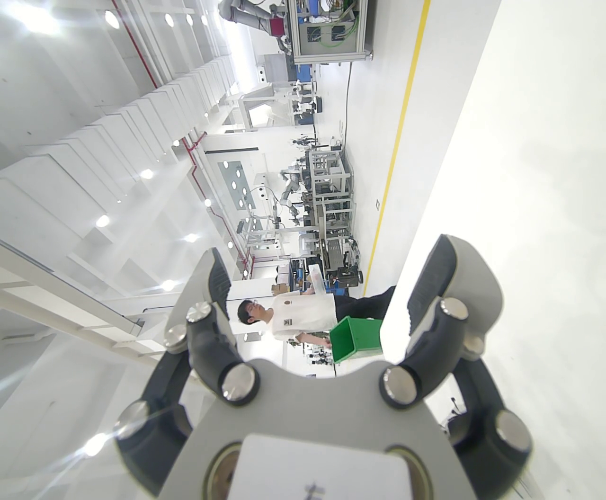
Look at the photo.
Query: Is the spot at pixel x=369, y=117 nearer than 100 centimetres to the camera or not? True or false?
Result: False
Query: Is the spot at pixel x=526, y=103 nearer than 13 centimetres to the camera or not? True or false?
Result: False
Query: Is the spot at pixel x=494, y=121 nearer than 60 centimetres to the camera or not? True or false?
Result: True
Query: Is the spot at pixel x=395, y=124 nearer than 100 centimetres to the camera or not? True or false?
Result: False
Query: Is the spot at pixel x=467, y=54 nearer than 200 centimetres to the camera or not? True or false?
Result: True
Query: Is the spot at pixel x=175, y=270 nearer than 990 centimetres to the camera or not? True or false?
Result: True
